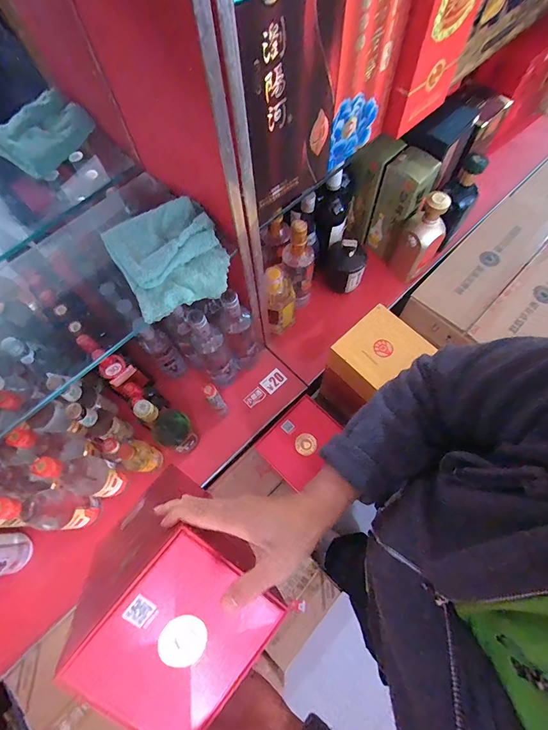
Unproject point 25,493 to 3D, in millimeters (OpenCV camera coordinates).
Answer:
(-448, 232, 661)

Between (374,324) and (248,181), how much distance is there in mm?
363

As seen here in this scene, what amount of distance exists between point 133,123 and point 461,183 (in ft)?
2.438

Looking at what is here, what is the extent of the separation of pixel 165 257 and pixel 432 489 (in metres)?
0.433

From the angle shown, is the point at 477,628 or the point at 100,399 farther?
the point at 100,399

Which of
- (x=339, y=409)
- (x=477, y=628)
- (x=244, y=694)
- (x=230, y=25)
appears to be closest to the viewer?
(x=477, y=628)

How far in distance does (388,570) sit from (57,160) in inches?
30.69

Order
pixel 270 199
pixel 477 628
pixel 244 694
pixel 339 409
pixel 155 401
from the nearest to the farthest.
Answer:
1. pixel 477 628
2. pixel 244 694
3. pixel 270 199
4. pixel 155 401
5. pixel 339 409

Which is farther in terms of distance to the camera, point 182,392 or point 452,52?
point 182,392

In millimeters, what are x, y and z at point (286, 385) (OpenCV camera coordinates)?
(31, 51, 899)

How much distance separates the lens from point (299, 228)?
73.8 cm

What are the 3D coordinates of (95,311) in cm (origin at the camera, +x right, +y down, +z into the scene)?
(-41.6, -12.5, 85.8)

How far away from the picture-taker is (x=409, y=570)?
30.5cm

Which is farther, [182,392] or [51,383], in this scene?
[182,392]

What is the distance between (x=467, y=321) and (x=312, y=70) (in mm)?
746

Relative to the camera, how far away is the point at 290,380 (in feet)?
2.956

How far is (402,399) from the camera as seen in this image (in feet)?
1.237

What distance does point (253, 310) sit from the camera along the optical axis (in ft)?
2.434

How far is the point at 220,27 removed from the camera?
31.7 centimetres

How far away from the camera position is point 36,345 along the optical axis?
2.493 ft

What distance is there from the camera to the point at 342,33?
0.438 meters

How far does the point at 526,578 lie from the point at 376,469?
0.164m

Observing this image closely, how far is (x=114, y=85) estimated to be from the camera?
0.503 m
